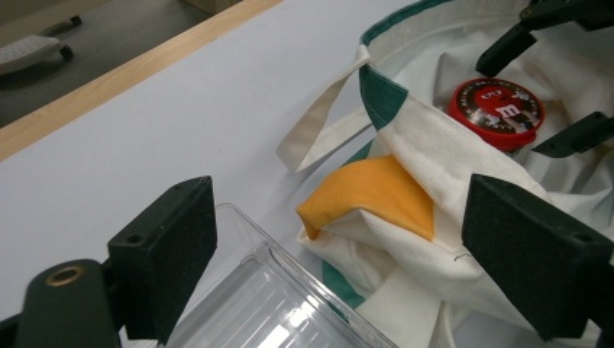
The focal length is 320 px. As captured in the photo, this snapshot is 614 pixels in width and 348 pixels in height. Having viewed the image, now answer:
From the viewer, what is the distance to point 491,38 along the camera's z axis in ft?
0.90

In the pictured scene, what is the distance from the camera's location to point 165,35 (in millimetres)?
1608

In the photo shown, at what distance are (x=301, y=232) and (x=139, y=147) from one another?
0.21m

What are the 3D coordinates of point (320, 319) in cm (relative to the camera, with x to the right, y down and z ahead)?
(0.9, 10.2, 22.0)

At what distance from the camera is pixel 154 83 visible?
397 mm

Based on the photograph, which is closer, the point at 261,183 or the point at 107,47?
the point at 261,183

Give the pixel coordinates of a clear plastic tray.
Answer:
(290, 305)

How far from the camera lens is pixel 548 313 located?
68mm

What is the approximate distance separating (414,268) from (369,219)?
3.1cm

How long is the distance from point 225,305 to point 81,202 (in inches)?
7.16

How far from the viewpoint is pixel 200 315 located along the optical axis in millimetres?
228

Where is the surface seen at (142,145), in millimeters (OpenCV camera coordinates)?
(-176, -31, 335)

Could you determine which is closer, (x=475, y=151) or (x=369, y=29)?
(x=475, y=151)

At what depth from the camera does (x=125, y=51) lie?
5.079 feet

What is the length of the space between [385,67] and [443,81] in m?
0.05

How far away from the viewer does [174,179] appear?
30.4 cm

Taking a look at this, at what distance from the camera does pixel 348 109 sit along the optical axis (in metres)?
0.34
